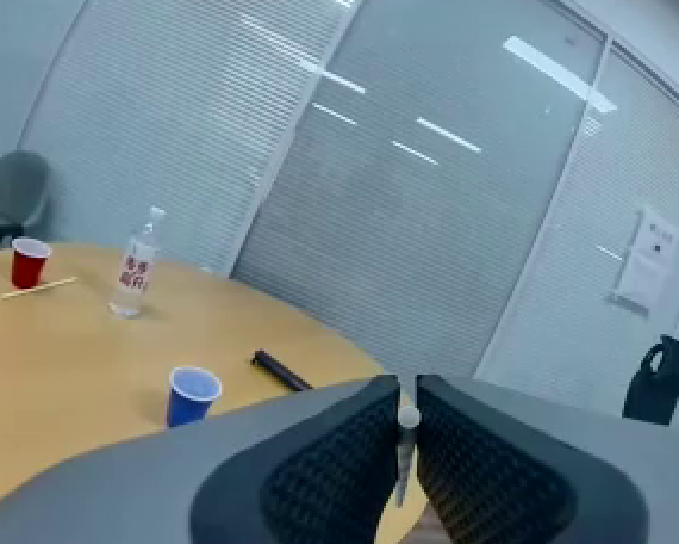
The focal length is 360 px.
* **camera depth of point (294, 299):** 141.1 cm
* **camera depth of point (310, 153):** 128.8 cm
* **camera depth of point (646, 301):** 144.9 cm
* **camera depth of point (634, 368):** 153.8 cm
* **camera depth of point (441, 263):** 138.4 cm
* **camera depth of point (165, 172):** 131.3 cm
